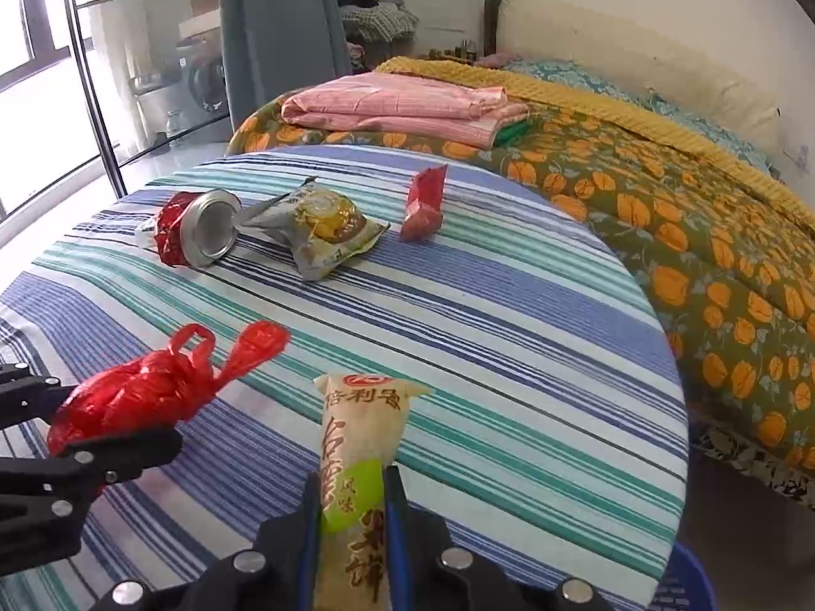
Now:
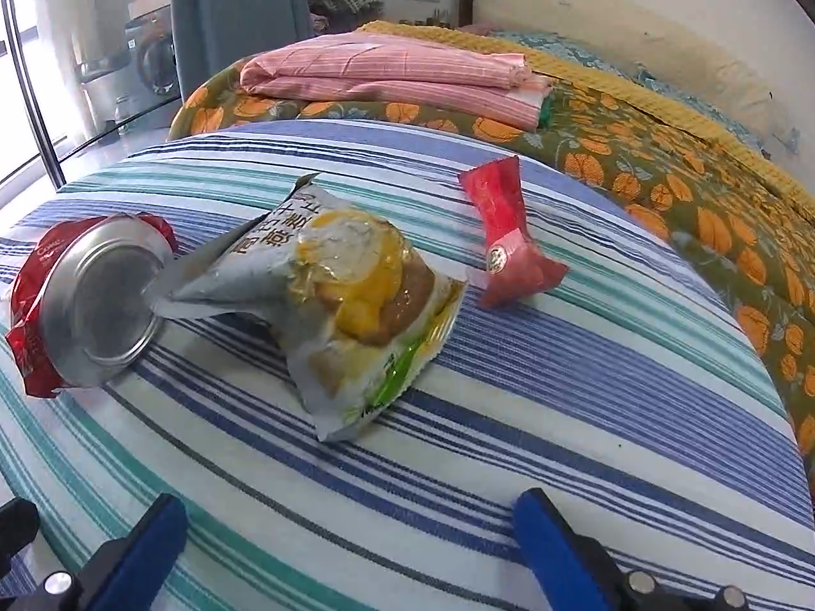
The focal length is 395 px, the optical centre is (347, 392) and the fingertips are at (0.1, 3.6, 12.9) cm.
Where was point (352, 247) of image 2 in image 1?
[324, 204]
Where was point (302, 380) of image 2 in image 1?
[299, 261]
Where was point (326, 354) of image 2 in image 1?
[308, 245]
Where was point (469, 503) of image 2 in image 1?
[368, 306]
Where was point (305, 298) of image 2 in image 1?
[301, 223]
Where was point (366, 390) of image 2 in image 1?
[325, 260]
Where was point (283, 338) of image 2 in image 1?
[292, 246]
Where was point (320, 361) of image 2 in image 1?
[306, 249]
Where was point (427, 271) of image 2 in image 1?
[363, 218]
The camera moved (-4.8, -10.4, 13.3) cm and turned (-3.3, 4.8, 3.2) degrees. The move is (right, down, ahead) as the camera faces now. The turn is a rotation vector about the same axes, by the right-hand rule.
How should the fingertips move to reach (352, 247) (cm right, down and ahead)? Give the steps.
Same point in image 1: (324, 204)
Lens distortion: too large to triangulate
Depth by eye ≈ 12.2 cm
Right of the camera ≈ 0.1 cm
Down from the camera ≈ -4.7 cm
From the fingertips = (right, down, depth) − fingertips = (0.1, -4.7, 12.2) − (0.1, 3.6, 12.9) = (0.0, -8.3, -0.7) cm
Between the fingers? no
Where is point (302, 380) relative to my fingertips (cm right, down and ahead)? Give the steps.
Same point in image 1: (299, 261)
Lens distortion: too large to triangulate
Depth by eye ≈ 12.9 cm
Right of the camera = (x − centre x) × depth / focal length = (302 − 347) × 12.9 / 395 = -1.5 cm
Down from the camera = (y − centre y) × depth / focal length = (380 − 392) × 12.9 / 395 = -0.4 cm
From the fingertips = (right, down, depth) − fingertips = (-1.5, -0.4, 12.9) − (0.1, 3.6, 12.9) = (-1.6, -4.0, 0.0) cm
Between the fingers? no
